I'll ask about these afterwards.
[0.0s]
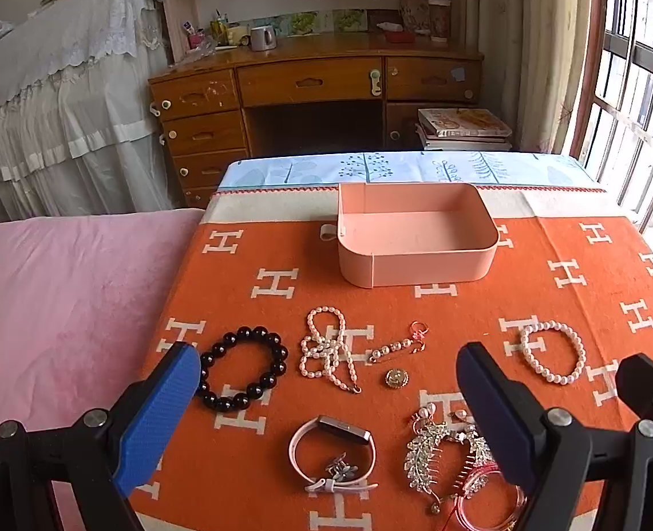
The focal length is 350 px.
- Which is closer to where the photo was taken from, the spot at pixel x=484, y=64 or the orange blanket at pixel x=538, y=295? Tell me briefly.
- That would be the orange blanket at pixel x=538, y=295.
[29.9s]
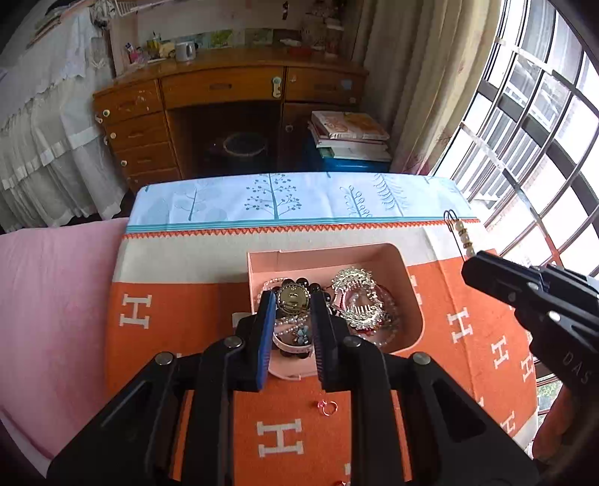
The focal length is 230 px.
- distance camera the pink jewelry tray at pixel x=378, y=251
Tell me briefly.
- About 27.3 centimetres from the camera.
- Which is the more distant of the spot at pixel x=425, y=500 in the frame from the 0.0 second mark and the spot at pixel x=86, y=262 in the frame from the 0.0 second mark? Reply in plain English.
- Farther: the spot at pixel x=86, y=262 in the frame from the 0.0 second mark
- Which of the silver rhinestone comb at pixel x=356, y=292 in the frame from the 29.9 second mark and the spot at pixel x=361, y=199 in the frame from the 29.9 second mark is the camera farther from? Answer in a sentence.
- That would be the spot at pixel x=361, y=199 in the frame from the 29.9 second mark.
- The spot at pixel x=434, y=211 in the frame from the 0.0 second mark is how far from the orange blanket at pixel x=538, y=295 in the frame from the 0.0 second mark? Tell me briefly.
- Looks like 18.0 centimetres.
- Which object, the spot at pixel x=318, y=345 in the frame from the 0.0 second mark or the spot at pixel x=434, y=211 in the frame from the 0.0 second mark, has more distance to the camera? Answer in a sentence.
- My answer is the spot at pixel x=434, y=211 in the frame from the 0.0 second mark.
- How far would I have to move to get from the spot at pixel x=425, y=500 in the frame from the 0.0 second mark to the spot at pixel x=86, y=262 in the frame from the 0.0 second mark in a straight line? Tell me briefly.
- Straight line: 74.2 centimetres.
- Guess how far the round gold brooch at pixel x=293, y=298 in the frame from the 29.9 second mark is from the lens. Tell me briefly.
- Estimated at 11.6 centimetres.
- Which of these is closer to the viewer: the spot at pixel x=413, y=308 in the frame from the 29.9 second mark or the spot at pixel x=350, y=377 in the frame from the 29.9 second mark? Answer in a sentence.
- It looks like the spot at pixel x=350, y=377 in the frame from the 29.9 second mark is nearer.
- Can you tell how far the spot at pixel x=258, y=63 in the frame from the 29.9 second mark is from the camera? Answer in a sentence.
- The camera is 66.9 centimetres from the spot at pixel x=258, y=63 in the frame from the 29.9 second mark.
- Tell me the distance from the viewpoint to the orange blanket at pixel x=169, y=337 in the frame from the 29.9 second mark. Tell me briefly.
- Looks like 21.4 centimetres.
